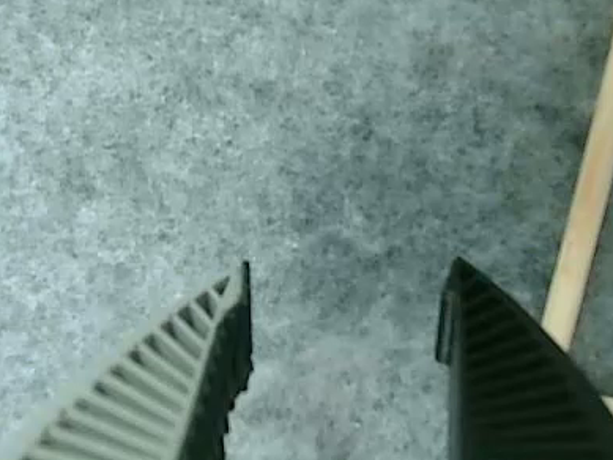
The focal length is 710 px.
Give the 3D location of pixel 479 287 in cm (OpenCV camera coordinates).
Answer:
(2.7, 0.9, 11.1)

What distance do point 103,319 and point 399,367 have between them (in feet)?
0.18

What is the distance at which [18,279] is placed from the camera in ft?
0.44

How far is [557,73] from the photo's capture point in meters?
0.11

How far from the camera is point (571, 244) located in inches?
4.67

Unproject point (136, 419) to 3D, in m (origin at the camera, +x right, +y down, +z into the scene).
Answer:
(-0.020, 0.023, 0.089)

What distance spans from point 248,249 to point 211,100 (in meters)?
0.03

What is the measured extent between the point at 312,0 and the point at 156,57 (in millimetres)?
28

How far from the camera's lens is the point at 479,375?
94 mm

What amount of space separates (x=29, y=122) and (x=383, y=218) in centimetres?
6.4

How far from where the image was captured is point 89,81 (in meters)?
0.12

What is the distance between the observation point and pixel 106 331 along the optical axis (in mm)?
133

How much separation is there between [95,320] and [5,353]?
0.02 metres

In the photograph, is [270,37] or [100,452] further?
[270,37]

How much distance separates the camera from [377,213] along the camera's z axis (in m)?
0.12

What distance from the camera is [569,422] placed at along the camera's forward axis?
0.09 m

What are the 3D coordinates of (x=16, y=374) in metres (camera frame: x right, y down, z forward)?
(-0.054, 0.027, 0.138)

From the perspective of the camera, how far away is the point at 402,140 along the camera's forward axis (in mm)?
119

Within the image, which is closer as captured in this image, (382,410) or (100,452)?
(100,452)

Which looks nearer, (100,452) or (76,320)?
(100,452)
